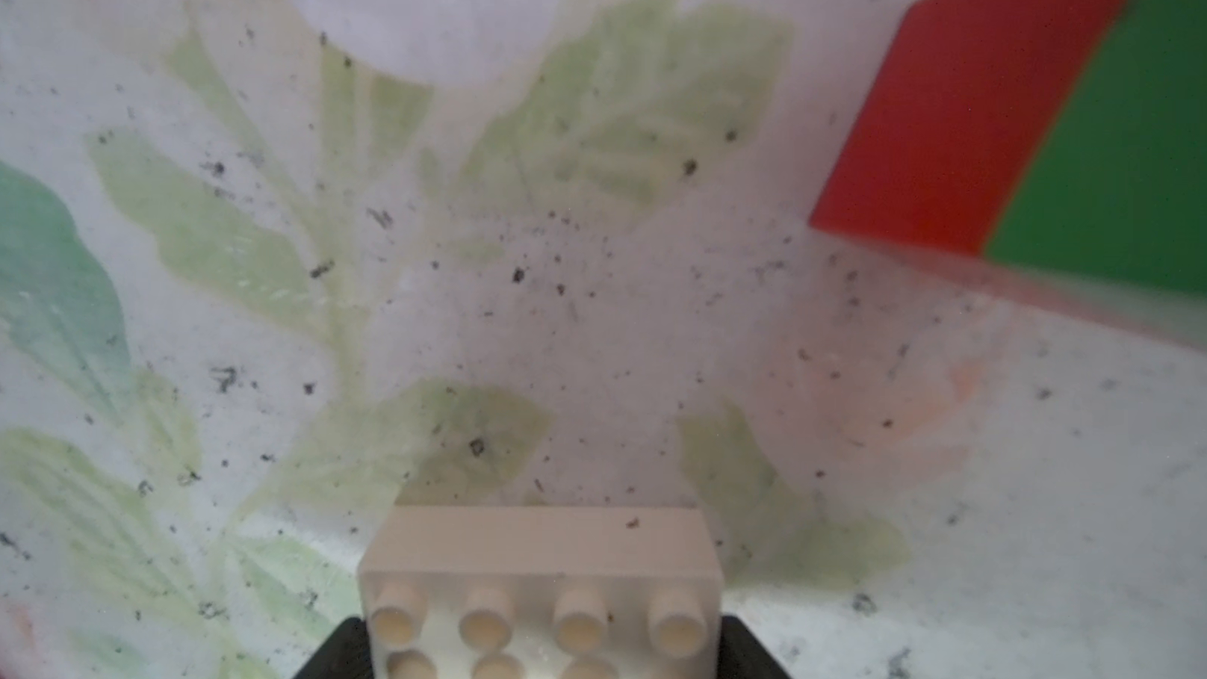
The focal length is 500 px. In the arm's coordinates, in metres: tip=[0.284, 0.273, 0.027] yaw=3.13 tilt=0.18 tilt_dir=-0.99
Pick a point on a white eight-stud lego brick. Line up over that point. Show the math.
White eight-stud lego brick: pixel (541, 629)
Where the gripper would land: (544, 638)
Gap right in the picture: about 0.000 m
Gap up in the picture: about 0.007 m
Picture right, in the arm's axes = (cos(yaw), sin(yaw)) = (cos(3.13), sin(3.13)) = (-1.000, 0.012)
Picture up, in the arm's axes = (-sin(yaw), cos(yaw)) = (-0.012, -1.000)
Move = gap right * picture right + gap up * picture up = 0.000 * (-1.000, 0.012) + 0.007 * (-0.012, -1.000) = (0.000, -0.007) m
Goal = tip + move = (0.284, 0.273) + (0.000, -0.007) = (0.284, 0.266) m
Distance to move = sqrt(0.000^2 + (-0.007)^2) = 0.007 m
Lined up already (within 0.02 m)? 0.007 < 0.02, so yes
